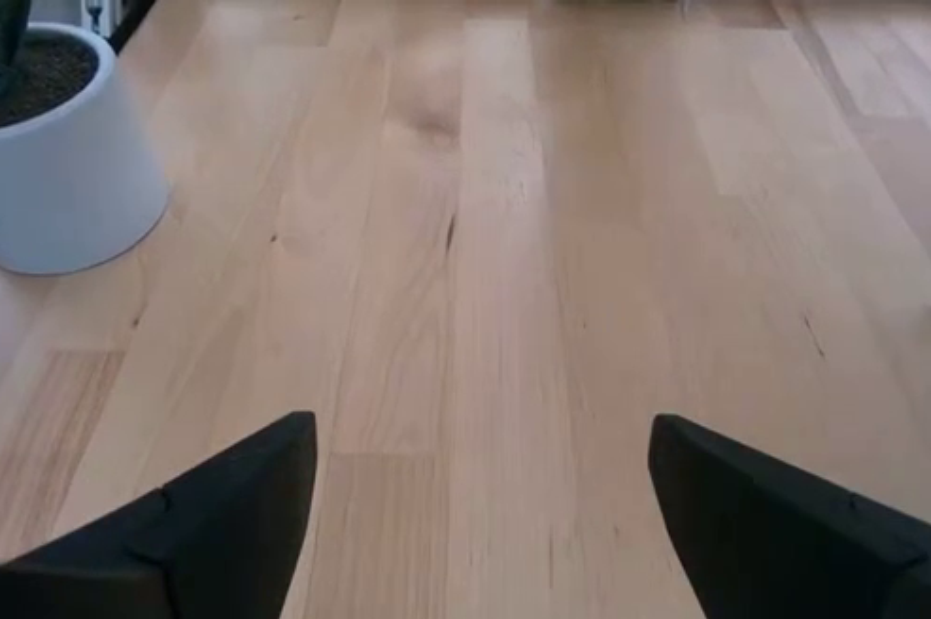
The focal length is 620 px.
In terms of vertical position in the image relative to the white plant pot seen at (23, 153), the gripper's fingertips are further down.
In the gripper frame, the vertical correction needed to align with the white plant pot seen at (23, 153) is 3.9 cm up.
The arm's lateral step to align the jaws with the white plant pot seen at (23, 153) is 17.4 cm left.
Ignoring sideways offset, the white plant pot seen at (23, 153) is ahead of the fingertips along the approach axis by 15.7 cm.
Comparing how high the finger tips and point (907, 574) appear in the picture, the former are higher.
